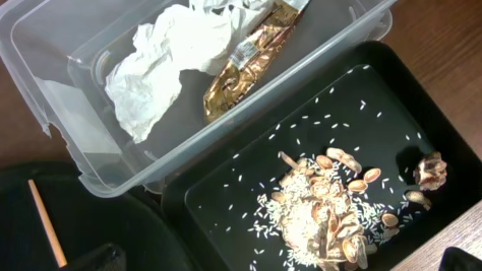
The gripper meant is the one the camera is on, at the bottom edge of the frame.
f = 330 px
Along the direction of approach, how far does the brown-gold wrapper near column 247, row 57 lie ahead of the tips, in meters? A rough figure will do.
~0.27 meters
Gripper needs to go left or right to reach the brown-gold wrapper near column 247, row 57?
Left
